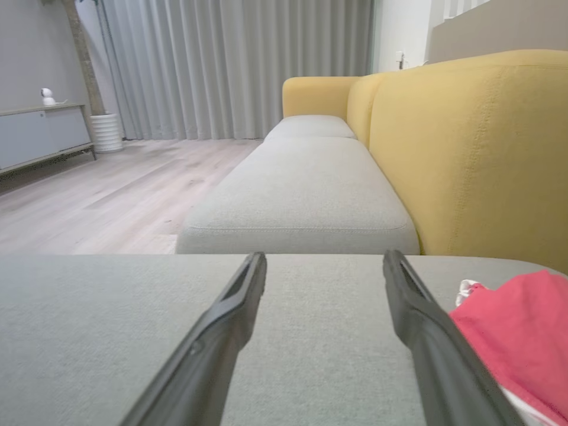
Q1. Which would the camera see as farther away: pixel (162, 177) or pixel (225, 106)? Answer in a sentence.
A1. Pixel (225, 106) is further.

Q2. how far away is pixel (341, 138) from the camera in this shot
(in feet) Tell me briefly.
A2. 5.0 ft from the camera.

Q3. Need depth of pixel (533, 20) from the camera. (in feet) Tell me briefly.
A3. Somewhere near 2.3 ft.

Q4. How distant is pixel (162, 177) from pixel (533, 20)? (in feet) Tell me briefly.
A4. Roughly 7.5 ft in a straight line.

